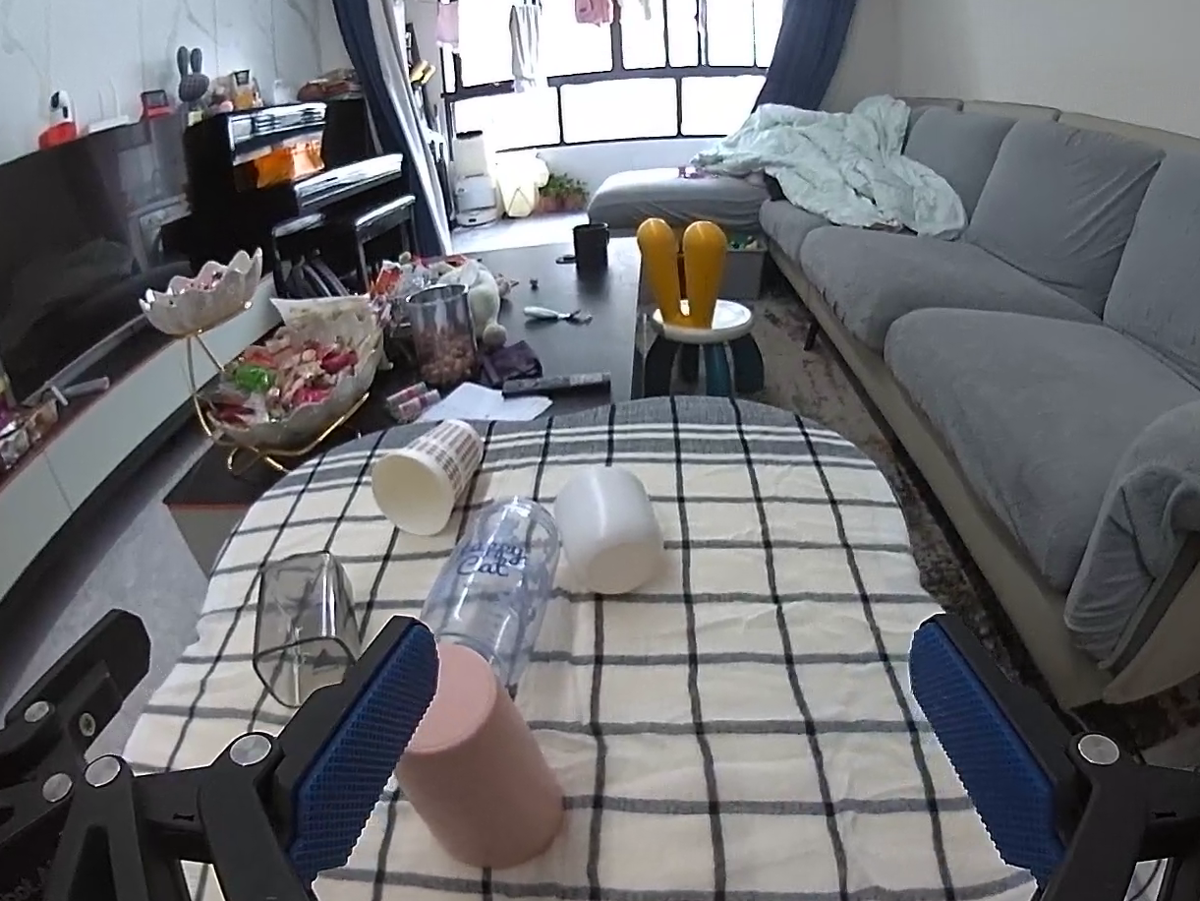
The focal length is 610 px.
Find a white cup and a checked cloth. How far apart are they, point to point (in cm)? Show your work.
White cup: pixel (612, 541), depth ~ 38.7 cm
Checked cloth: pixel (775, 866), depth ~ 24.5 cm
Offset in the image plane ~ 17.2 cm
Depth offset = 38.7 - 24.5 = 14.2 cm
Total distance = sqrt(offset in the image plane**2 + depth offset**2) = sqrt(17.2**2 + 14.2**2) = 22.3 cm
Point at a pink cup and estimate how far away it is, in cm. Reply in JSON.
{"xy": [476, 776], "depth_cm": 21.0}
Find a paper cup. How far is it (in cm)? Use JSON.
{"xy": [416, 483], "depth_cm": 44.9}
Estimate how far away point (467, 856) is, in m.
0.238
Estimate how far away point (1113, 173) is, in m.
1.133
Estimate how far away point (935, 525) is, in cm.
118.7
